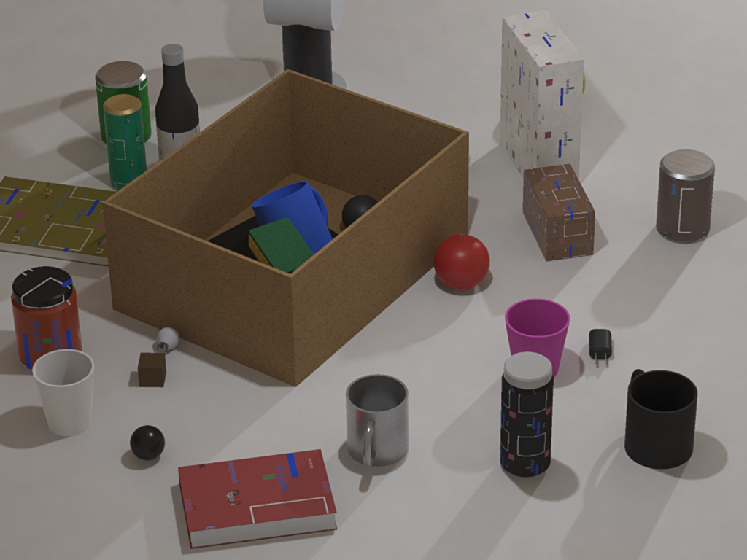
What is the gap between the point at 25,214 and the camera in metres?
3.306

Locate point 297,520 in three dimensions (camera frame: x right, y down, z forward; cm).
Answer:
(-8.8, 28.0, 277.1)

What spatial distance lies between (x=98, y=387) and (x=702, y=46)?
1196mm

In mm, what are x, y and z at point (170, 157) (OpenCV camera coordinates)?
(-267, -161, 3136)

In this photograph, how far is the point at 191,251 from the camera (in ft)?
9.824

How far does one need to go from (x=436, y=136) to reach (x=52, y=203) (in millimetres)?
554

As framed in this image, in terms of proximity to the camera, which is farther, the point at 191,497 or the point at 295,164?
the point at 295,164

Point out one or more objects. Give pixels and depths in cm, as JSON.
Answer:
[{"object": "book", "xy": [53, 220], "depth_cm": 329.3}]

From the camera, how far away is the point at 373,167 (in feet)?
10.842

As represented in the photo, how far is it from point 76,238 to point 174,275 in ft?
0.895

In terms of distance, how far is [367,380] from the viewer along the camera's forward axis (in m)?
2.892

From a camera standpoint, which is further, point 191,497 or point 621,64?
point 621,64

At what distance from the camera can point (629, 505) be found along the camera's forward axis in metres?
2.814

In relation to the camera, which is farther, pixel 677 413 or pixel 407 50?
pixel 407 50

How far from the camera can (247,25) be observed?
376.0 cm

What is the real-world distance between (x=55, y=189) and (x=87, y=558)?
0.762 m

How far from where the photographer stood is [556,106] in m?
3.276

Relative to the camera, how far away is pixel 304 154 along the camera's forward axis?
3374 millimetres
